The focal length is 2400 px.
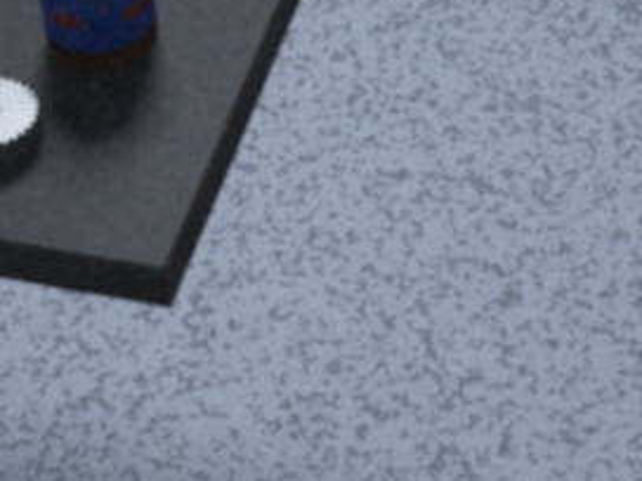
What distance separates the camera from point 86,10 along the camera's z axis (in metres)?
1.25

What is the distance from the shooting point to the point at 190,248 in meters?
1.22

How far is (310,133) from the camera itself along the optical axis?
7.691 feet

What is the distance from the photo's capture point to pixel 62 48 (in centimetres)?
127.9

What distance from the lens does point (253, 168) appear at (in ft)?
7.59

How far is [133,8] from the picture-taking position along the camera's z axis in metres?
1.26
